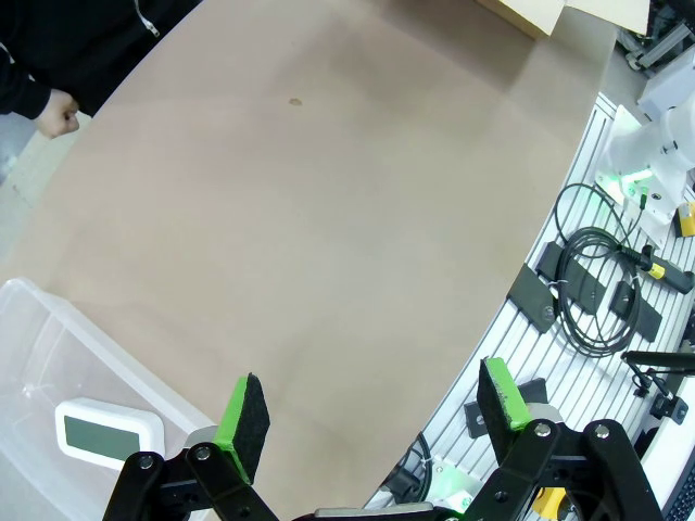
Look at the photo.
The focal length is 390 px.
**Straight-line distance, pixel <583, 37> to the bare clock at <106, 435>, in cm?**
About 94.2 centimetres apart.

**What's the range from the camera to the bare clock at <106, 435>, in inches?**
Maybe 14.2 inches.

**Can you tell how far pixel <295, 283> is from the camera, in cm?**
It's 44.7 centimetres away.

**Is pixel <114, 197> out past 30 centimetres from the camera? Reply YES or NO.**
YES

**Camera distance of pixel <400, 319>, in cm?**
45.2 centimetres, roughly.

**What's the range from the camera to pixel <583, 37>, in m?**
0.531 metres.

